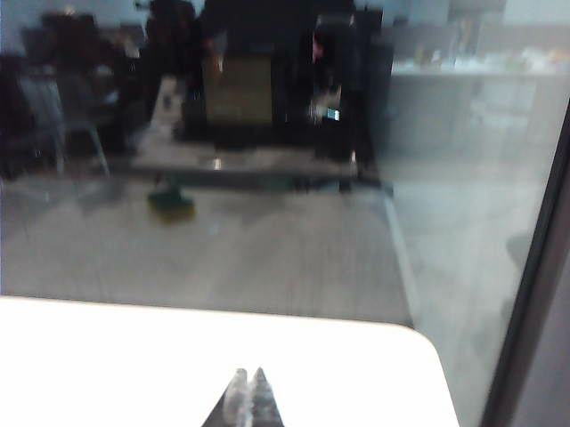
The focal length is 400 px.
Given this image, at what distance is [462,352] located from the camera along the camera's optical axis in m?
0.55

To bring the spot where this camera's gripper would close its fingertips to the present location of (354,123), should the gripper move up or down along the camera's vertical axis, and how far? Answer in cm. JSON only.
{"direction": "up", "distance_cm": 13.3}

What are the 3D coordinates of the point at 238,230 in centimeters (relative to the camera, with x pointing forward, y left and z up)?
(49.8, 6.4, -2.3)

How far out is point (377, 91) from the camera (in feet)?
1.38

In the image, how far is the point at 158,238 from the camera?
0.51m

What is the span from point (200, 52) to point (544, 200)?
410 mm

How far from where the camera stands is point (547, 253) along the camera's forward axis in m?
0.47

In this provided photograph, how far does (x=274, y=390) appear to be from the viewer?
0.43 m

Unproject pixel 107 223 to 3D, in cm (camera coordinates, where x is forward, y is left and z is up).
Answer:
(50.8, 22.8, -1.5)

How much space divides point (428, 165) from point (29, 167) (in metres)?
0.46

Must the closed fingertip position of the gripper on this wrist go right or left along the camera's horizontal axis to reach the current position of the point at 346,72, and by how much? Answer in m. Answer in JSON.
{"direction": "right", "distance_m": 0.066}

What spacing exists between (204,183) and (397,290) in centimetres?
27.7

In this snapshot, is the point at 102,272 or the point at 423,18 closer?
the point at 423,18

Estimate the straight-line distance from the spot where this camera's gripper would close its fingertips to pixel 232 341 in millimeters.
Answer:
425

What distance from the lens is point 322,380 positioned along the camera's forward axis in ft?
1.46

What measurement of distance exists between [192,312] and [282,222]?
0.605 ft

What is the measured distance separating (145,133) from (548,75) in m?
0.43

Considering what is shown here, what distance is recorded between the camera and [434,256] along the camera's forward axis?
0.50 metres

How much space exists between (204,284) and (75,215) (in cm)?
18.1

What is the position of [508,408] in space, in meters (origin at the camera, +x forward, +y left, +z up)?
(0.542, -0.291, -0.263)

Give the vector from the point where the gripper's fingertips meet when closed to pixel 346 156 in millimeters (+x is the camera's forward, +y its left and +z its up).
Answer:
(354, -72, 99)

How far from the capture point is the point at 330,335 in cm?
51.1

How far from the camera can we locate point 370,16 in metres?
0.39
